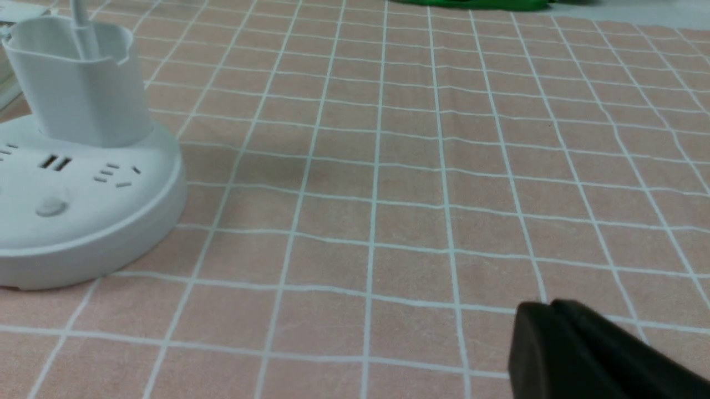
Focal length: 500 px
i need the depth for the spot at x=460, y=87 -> About 17.9 inches.
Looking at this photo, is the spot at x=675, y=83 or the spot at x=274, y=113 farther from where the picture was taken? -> The spot at x=675, y=83.
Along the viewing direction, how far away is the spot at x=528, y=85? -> About 18.4 inches.
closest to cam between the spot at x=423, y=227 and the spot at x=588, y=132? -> The spot at x=423, y=227.
